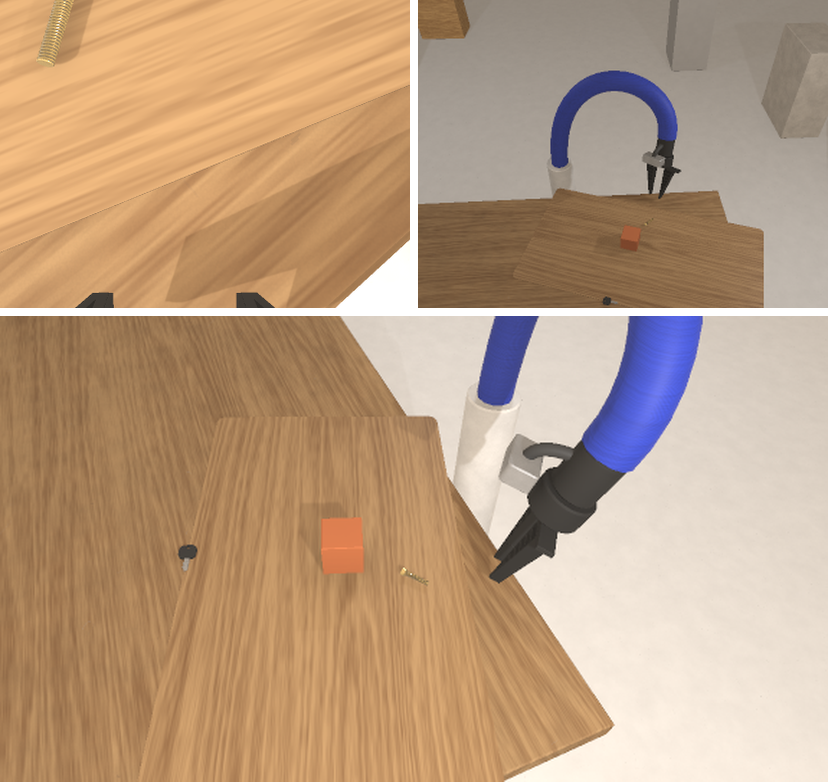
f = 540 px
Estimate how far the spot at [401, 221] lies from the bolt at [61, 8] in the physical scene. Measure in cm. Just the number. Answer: 11.9
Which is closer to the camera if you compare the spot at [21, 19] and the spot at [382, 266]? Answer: spot at [21, 19]
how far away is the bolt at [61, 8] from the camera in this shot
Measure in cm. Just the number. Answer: 16.8
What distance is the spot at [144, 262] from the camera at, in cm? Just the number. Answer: 15.6
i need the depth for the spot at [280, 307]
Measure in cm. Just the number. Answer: 15.2
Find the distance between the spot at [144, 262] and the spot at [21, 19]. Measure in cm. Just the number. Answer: 8.9
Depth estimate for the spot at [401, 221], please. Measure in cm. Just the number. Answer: 15.6
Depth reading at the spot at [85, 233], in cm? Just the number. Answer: 15.8
